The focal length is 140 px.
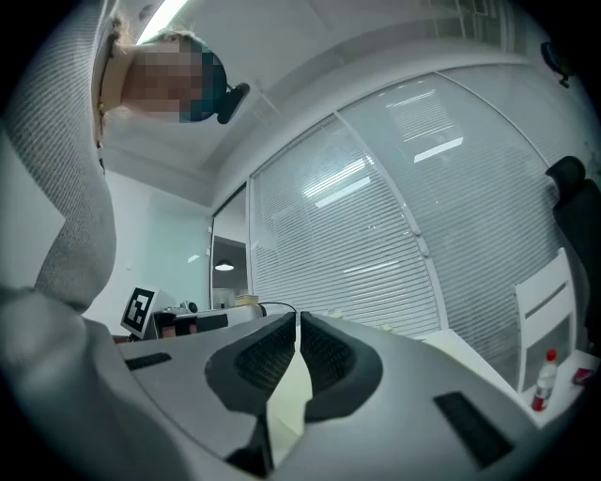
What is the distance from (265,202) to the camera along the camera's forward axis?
1.200 m

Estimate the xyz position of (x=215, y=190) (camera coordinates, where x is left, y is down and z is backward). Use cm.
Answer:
(135.1, -80.4, -198.9)

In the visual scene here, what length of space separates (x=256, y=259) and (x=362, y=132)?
47.59 inches

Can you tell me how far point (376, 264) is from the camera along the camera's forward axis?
1.996ft

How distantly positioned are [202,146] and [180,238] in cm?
150.5

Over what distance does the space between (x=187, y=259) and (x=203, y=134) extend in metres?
1.827

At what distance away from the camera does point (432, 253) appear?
1.521ft

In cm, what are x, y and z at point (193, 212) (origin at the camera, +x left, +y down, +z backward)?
(143.0, -37.5, -162.3)

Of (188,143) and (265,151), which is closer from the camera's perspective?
(265,151)

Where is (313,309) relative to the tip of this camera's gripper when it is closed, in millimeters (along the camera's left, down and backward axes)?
(-77, 321, -616)

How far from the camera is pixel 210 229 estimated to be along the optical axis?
1.728 metres

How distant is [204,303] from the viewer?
1.347m

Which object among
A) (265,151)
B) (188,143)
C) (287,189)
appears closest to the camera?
(287,189)

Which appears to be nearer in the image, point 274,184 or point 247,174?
point 274,184

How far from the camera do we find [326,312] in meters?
0.678

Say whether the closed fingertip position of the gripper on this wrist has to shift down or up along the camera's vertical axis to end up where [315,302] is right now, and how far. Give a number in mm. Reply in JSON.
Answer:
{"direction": "down", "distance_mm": 279}

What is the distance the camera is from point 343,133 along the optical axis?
35.31 inches

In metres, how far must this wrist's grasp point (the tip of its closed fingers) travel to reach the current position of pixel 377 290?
0.615

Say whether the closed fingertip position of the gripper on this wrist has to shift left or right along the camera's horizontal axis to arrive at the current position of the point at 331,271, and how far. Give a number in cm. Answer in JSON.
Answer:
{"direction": "right", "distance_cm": 16.9}

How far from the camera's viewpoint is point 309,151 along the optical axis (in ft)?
3.451

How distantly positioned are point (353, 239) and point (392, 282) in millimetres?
281

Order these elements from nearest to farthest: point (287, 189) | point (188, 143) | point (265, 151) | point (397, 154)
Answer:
point (397, 154) < point (287, 189) < point (265, 151) < point (188, 143)

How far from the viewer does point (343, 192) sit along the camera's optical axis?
0.796m

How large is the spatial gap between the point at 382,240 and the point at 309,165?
30.16 inches

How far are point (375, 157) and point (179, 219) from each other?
2.086 m

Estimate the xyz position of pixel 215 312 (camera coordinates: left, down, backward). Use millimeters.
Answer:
(104, 88, -147)

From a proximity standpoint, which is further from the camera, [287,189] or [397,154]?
[287,189]
